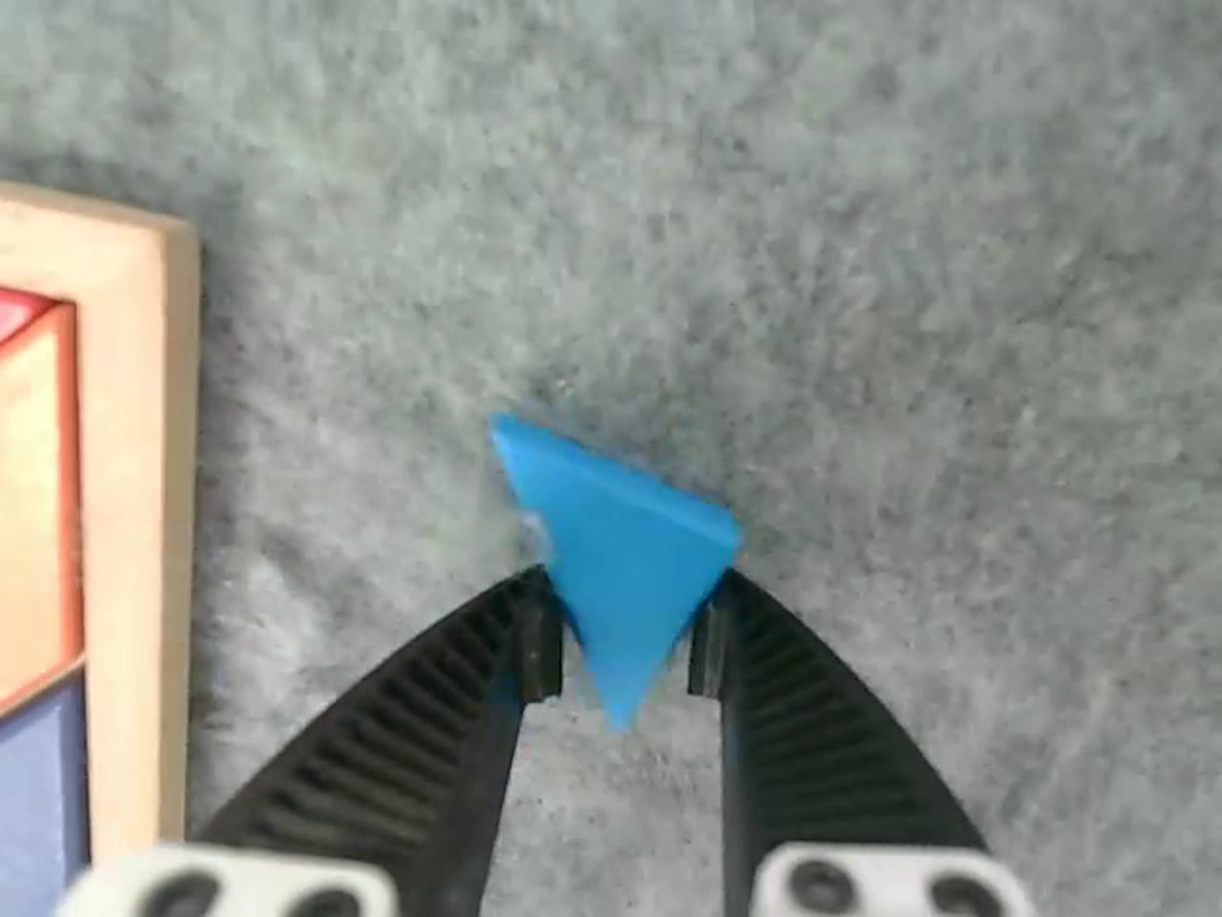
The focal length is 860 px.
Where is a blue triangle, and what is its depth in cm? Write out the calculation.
Location: (615, 545)
Endpoints: (551, 575), (715, 506)
Size in the image = sqrt((715 - 551)^2 + (575 - 506)^2) = 178 px
Actual size ≈ 2.3 cm
Depth = focal length * actual size / size in the image = 860 * 2.3 / 178 = 11.1 cm
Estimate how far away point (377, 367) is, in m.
0.11
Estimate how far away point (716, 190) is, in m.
0.10
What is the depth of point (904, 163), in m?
0.10
